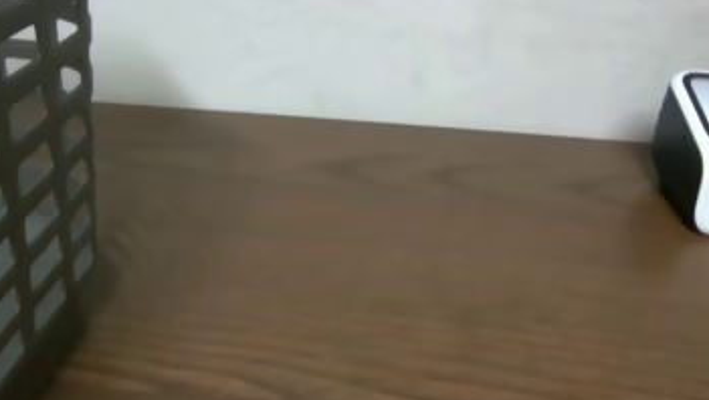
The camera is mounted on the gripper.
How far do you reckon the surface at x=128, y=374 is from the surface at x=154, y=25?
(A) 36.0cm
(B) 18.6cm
(A) 36.0cm
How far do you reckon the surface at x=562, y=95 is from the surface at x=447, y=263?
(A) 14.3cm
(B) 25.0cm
(B) 25.0cm
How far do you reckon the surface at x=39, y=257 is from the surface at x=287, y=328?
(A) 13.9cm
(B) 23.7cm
(A) 13.9cm
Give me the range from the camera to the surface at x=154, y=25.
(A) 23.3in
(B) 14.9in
(A) 23.3in
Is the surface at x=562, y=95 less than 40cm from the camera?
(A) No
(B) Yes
(A) No
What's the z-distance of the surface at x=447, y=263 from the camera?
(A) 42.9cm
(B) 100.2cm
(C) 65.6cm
(A) 42.9cm
